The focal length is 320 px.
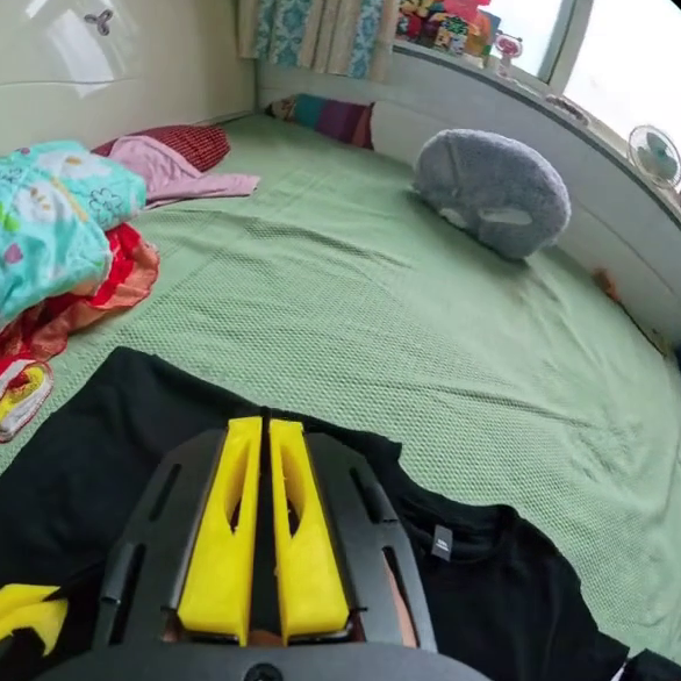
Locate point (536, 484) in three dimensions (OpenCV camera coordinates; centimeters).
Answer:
(28.8, 17.9, 39.3)

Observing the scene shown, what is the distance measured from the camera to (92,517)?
18.8 cm

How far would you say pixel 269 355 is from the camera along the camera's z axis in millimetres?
422

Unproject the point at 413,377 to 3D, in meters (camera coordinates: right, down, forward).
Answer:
(0.101, 0.047, 0.449)

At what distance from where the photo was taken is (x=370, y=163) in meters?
1.11

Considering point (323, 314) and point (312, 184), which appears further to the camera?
point (312, 184)

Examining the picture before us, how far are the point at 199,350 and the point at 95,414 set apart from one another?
0.17m

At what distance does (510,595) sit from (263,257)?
623 mm

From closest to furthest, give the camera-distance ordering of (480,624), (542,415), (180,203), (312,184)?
1. (480,624)
2. (542,415)
3. (180,203)
4. (312,184)

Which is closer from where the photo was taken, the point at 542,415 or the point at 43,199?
the point at 43,199

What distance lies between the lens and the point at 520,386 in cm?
52.4

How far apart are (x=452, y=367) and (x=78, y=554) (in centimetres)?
52.4

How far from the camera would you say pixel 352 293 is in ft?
1.82

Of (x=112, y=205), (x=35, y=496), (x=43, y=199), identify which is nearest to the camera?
(x=35, y=496)

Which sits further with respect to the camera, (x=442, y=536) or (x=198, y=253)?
(x=198, y=253)

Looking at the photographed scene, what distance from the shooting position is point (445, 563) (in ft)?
0.92

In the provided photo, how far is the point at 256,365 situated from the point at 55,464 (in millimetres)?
261

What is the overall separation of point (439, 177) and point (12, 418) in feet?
3.43

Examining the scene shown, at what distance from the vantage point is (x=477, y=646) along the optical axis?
232 millimetres

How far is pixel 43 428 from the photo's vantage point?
226 millimetres

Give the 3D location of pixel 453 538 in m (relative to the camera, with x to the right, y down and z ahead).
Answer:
(0.134, 0.204, 0.303)

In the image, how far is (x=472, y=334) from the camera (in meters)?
0.58

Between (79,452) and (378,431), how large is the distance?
326 millimetres
